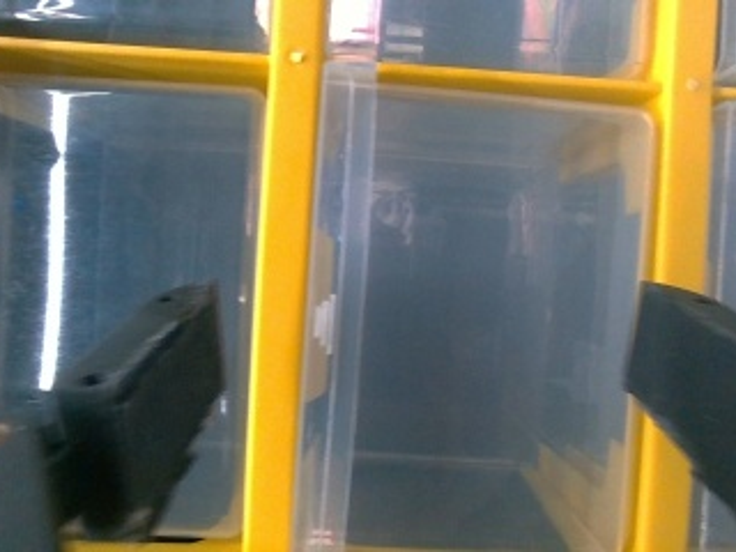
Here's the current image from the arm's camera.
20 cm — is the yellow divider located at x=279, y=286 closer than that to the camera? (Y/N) Y
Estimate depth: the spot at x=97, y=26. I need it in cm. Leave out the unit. 12.7
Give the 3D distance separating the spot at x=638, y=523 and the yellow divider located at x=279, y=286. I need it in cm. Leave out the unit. 10.8
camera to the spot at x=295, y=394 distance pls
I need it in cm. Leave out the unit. 12.1
